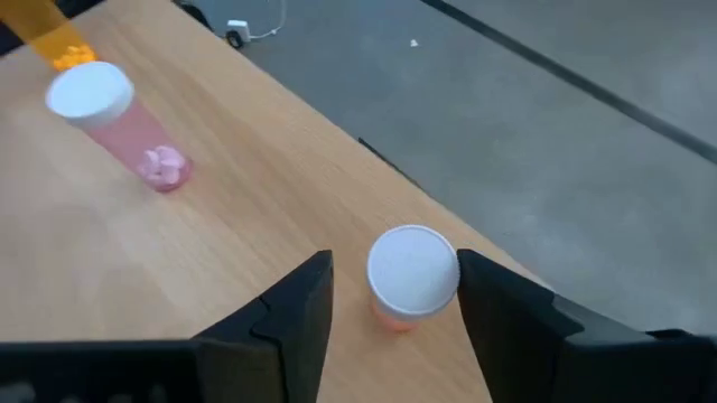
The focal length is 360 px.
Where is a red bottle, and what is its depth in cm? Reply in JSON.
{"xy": [411, 275], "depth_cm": 9.9}
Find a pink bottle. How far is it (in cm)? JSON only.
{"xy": [113, 116], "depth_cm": 12.9}
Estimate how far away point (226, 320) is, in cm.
6.5
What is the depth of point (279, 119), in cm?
19.7
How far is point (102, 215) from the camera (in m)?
0.174
